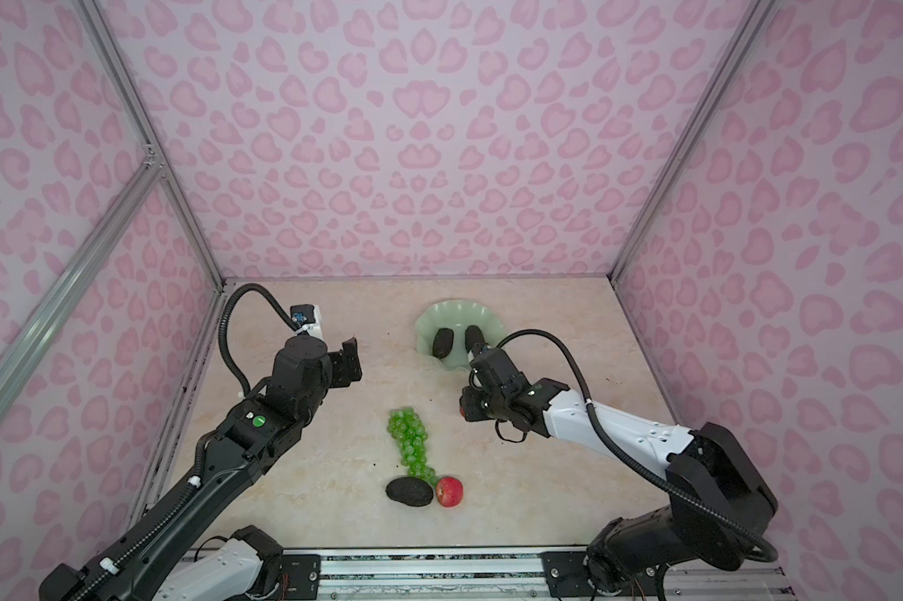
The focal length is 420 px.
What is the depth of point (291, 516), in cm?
82.4
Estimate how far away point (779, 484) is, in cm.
75.9
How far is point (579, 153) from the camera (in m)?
0.973
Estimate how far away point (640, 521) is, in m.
0.588
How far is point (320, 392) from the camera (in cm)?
61.2
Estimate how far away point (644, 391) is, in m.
0.998
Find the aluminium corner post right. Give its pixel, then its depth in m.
(696, 124), 0.891 m
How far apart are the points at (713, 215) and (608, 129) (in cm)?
29.3
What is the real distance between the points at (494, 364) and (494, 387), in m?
0.046
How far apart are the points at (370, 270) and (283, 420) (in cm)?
77.2
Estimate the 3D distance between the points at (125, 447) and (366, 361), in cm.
54.7
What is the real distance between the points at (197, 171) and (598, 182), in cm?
98.1
